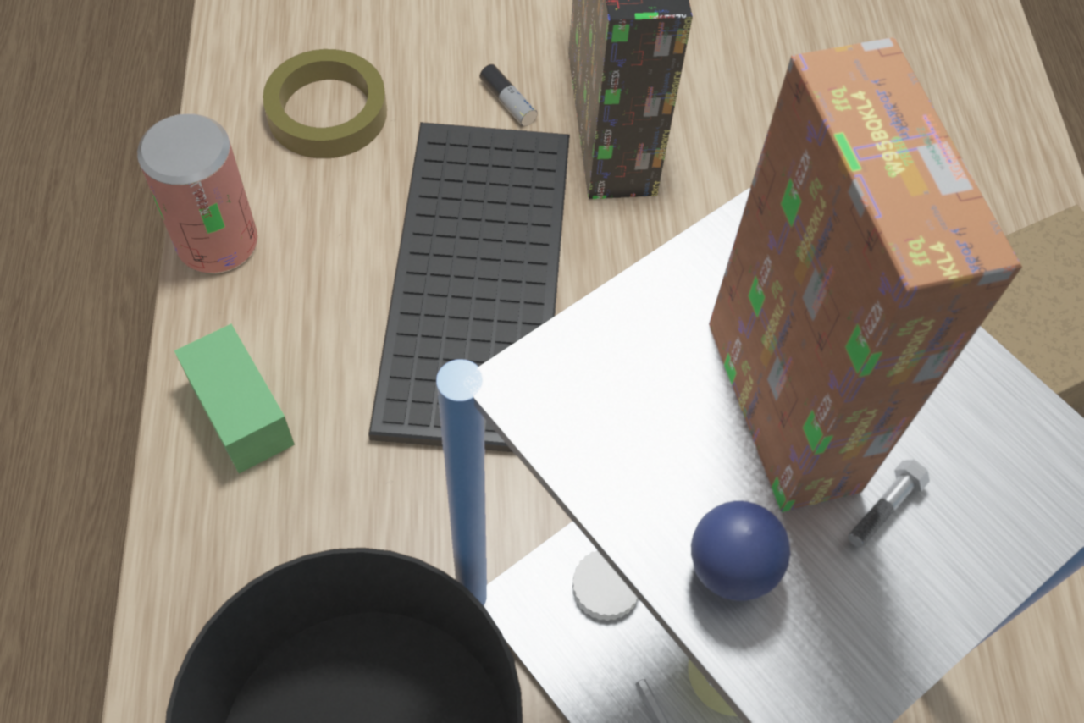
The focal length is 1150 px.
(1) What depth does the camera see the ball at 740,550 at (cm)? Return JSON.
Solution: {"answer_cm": 44.3}
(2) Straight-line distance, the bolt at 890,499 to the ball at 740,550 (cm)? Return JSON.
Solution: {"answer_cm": 8.4}
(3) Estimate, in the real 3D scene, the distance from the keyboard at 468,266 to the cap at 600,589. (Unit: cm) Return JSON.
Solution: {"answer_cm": 28.4}
